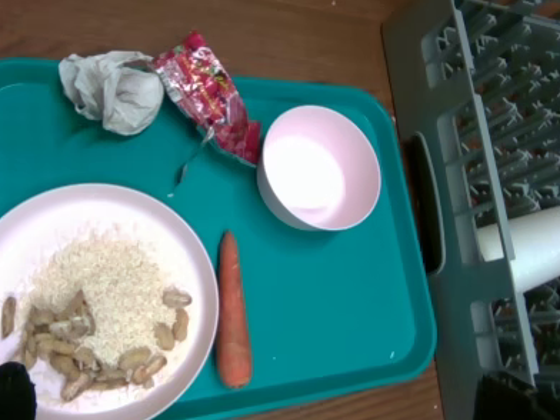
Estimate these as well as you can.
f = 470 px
Input: Which of the spot at (213,75) or the spot at (516,7) is the shorter distance from the camera?
Output: the spot at (213,75)
Input: Let me check the distance from the spot at (516,7) to the spot at (397,122). A rough figure will do.
Output: around 210 mm
Input: If you measured from the camera, would the spot at (397,122) or the spot at (179,297) be closer?
Output: the spot at (179,297)
Input: The spot at (239,149) is how far from the camera? A rough figure will do.
Output: around 412 mm
Input: quick check: the spot at (202,330) or the spot at (417,359) closer to cam?
Output: the spot at (202,330)
Input: Taking depth into account, what's the distance between the spot at (239,149) and the spot at (417,359)? A rough figure will do.
Output: around 265 mm
